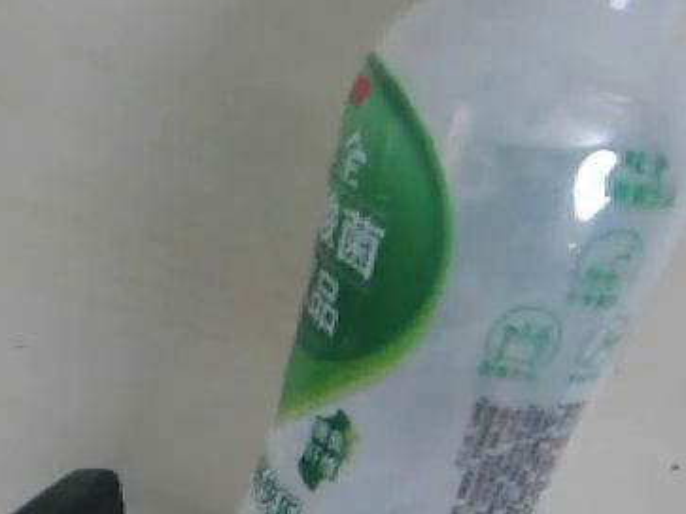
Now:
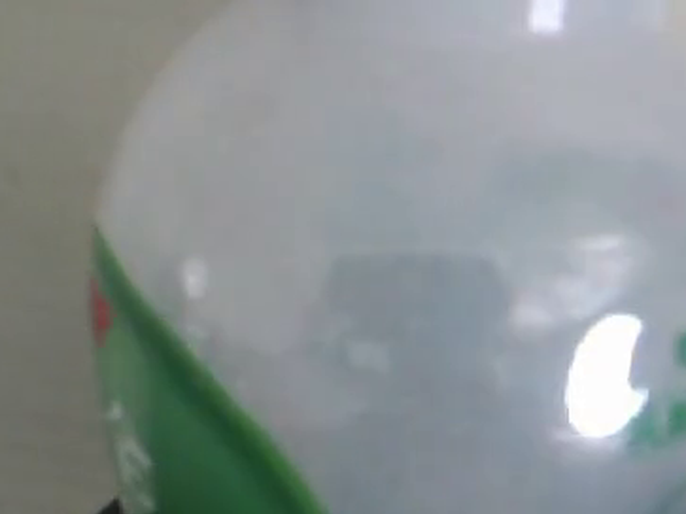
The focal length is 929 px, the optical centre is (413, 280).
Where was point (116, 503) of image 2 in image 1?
on the gripper
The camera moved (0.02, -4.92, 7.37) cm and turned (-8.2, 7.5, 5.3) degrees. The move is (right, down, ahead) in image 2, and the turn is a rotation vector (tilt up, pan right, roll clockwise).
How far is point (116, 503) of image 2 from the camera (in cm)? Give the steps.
Match in image 1: it moves with the camera, so can't triangulate
Depth by eye ≈ 10.3 cm
